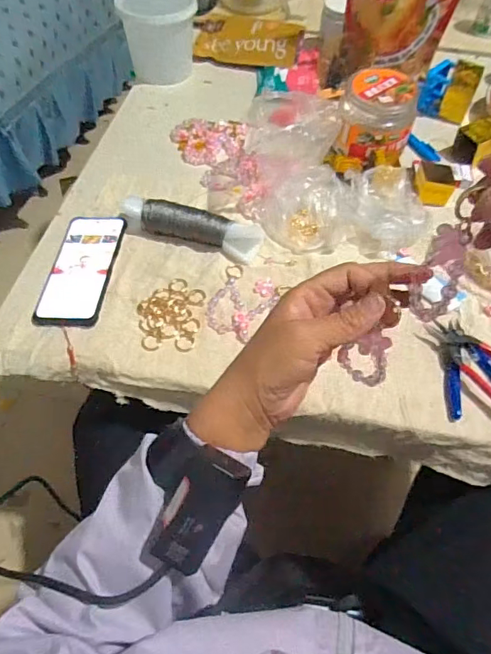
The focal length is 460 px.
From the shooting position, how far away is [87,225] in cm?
59.6

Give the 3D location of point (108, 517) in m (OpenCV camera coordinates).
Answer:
(-0.088, 0.123, 0.297)

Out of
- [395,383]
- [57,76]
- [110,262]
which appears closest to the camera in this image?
[395,383]

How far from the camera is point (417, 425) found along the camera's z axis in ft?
1.572

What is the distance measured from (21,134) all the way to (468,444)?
1.196 m

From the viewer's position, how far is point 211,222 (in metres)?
0.574

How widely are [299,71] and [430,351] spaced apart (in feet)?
1.804

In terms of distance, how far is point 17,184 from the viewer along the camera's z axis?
3.853 ft

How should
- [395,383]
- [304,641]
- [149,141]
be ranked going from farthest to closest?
1. [149,141]
2. [395,383]
3. [304,641]

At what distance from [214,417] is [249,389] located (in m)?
0.031

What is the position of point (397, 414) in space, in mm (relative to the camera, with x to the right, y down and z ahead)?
(159, 92, 483)

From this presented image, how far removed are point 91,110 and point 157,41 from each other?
0.727m

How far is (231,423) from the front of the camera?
0.995 feet

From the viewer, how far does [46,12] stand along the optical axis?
1190mm

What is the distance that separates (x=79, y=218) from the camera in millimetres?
604

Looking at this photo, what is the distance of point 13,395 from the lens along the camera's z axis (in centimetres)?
99.5

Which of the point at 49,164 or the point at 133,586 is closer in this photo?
the point at 133,586

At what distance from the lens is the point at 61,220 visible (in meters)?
0.617

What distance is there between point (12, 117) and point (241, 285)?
2.957ft

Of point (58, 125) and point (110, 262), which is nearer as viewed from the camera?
point (110, 262)

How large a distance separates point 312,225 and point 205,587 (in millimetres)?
451

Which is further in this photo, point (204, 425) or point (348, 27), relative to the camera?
point (348, 27)

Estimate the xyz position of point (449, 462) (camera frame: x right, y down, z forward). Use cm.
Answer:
(22.1, 14.6, 49.9)
